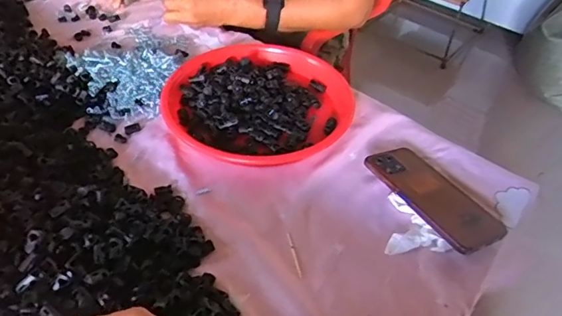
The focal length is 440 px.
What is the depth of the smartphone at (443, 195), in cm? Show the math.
Edge pixels: (376, 154), (490, 244)
True size across the view: about 16.8 cm
Size in the image = sqrt((490 - 376)^2 + (244 - 154)^2) = 145 px
Depth = focal length * true size / size in the image = 440 * 16.8 / 145 = 51.0 cm
